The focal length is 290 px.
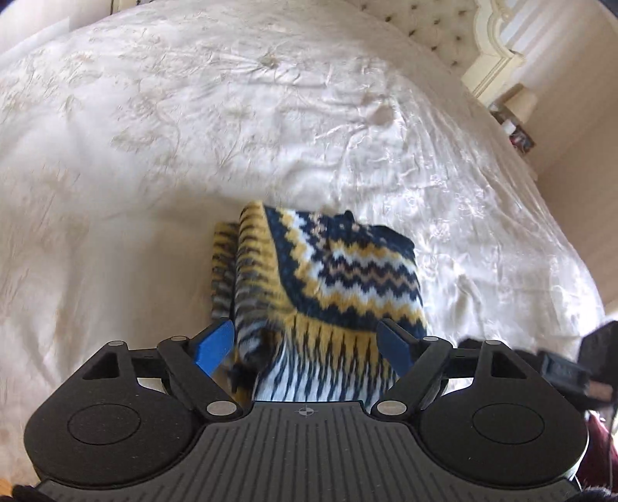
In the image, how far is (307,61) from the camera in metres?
0.58

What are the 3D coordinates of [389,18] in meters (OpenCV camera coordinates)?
(0.470, -1.334, 1.127)

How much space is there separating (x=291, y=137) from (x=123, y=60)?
1.092ft

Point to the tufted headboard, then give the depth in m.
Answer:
(436, 34), 1.148 m

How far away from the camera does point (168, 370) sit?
7.7cm

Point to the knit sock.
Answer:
(328, 270)

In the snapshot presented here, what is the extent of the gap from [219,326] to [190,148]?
261mm

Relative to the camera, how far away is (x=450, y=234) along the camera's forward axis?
441 millimetres

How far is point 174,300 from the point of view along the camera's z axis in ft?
0.71

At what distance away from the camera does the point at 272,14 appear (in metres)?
0.72

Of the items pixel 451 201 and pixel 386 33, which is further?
pixel 386 33

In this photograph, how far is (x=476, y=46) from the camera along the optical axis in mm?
1134

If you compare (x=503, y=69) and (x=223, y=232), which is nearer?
(x=223, y=232)

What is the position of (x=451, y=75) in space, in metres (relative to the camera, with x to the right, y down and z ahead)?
(0.814, -1.020, 1.204)

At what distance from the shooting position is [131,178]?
0.823ft

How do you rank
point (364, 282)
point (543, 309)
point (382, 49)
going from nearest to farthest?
point (364, 282) < point (543, 309) < point (382, 49)

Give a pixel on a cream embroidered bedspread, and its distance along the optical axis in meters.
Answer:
(192, 134), 0.314 meters

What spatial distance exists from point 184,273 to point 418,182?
0.42 metres

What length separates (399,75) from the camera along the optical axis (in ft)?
2.85

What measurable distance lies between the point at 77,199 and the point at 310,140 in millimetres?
324
